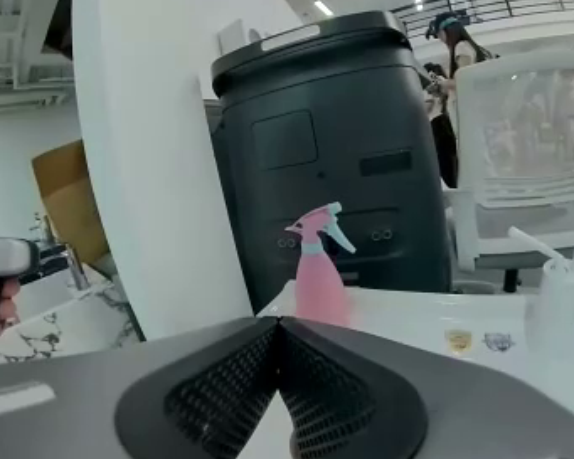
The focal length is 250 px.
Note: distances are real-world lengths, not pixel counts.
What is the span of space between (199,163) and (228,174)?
0.491 feet

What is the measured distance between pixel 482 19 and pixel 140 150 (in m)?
5.719

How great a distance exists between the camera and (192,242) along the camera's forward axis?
1.813 feet

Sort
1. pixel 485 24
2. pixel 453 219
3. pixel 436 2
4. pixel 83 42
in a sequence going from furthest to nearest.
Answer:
pixel 436 2 > pixel 485 24 > pixel 453 219 > pixel 83 42

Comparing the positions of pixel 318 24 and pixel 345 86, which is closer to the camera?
pixel 318 24

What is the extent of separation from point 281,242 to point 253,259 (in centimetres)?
11.0

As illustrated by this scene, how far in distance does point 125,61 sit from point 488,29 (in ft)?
17.515

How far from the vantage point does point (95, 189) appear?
52.4cm

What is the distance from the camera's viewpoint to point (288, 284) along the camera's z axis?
529 mm

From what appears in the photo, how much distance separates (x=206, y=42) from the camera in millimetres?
1469

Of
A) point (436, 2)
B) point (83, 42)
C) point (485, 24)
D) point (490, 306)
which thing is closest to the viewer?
point (490, 306)

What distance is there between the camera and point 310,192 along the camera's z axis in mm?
586

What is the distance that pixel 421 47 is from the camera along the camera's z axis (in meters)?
3.934

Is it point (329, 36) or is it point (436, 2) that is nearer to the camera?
point (329, 36)

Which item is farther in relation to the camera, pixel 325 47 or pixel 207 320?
pixel 207 320

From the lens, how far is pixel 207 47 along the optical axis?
1.494 m

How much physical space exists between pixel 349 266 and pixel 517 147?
0.530 m

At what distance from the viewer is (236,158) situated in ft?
2.101

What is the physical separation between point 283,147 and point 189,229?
288mm

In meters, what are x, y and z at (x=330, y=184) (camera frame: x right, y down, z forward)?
(0.100, -0.103, 0.566)

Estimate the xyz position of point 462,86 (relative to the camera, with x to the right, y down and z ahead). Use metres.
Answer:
(0.402, -0.313, 0.452)

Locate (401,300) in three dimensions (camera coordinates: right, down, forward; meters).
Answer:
(0.190, 0.121, 0.403)

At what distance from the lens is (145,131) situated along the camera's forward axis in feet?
1.456
